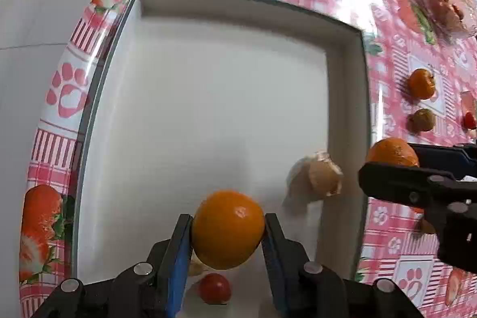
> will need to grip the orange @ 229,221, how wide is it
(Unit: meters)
0.030 meters
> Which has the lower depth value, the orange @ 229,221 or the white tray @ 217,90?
the orange
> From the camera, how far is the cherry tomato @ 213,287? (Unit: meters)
0.159 meters
